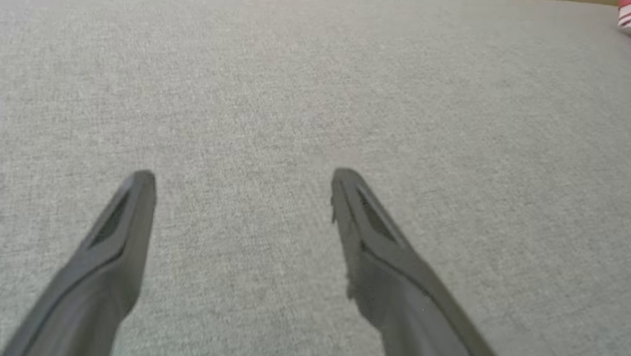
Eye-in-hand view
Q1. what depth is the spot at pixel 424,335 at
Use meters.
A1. It's roughly 0.071 meters from the lens.

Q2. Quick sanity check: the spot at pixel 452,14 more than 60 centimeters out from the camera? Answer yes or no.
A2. no

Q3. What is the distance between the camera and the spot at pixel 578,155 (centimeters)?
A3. The depth is 25.0 centimeters.

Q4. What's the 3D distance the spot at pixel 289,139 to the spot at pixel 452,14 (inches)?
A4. Approximately 9.5 inches.

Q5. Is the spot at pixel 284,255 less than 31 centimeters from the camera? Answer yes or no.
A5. yes

